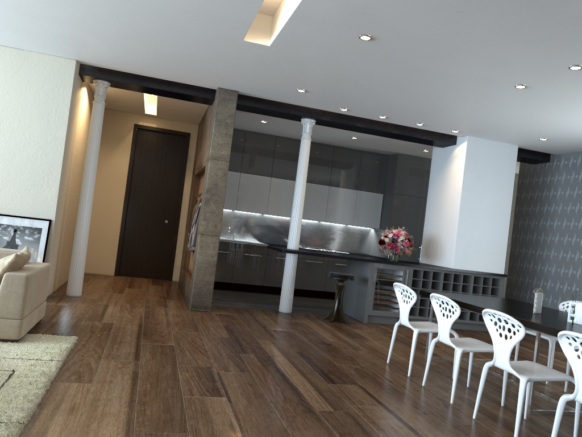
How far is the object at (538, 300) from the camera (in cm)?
466.7
